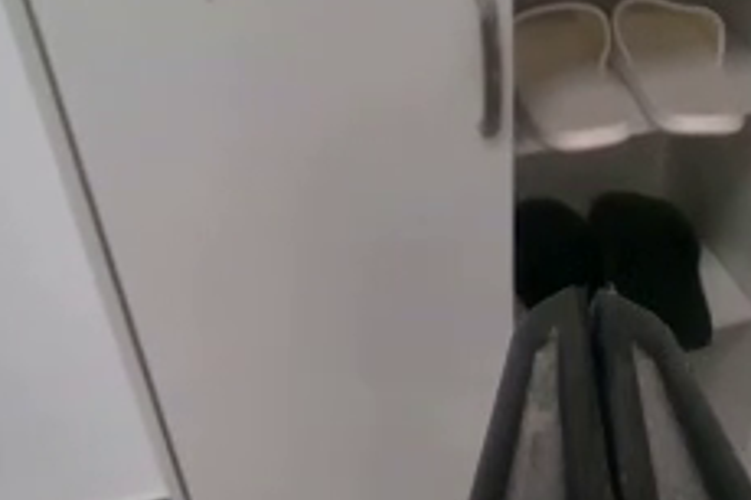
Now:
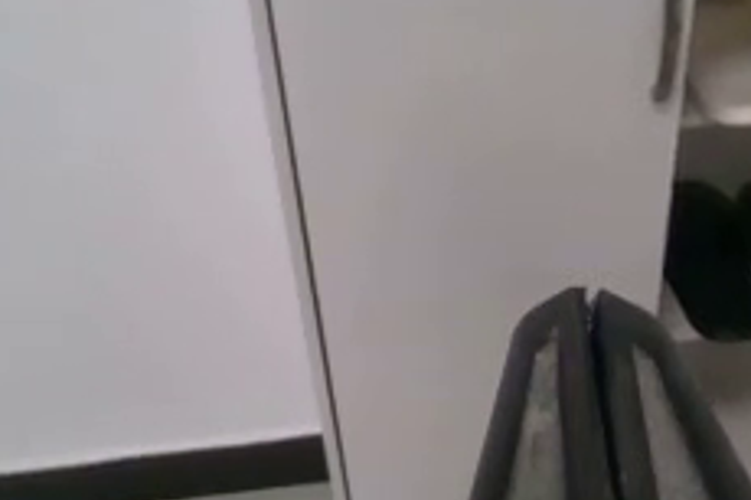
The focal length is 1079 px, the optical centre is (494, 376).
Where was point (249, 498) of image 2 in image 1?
out of view
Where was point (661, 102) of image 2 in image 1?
[491, 136]
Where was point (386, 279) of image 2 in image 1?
[220, 345]
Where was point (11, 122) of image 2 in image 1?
out of view
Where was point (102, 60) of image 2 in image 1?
out of view
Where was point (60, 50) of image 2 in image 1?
out of view
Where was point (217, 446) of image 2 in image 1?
out of view
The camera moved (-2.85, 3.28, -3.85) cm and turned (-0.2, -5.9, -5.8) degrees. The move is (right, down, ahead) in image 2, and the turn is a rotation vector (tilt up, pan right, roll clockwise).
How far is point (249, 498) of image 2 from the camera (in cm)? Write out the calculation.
Match in image 1: out of view, so can't triangulate
Estimated depth ≈ 136.3 cm
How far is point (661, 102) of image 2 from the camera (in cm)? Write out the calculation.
Match in image 1: (491, 136)
Lens distortion: small
Without the rotation = (491, 136) rotated by (0.2, 5.9, 5.8) degrees = (627, 137)
Parallax in y = 137 − 102 = 35 px
Pixels from centre = 137 − 376 = -239 px
Depth = (focal length × move down − pixels from centre × move ahead) / parallax = (1079 × 3.28 − (-239) × (-3.85)) / 35 = (3539.12 − 920.15) / 35 = 2618.97 / 35 = 74.8 cm
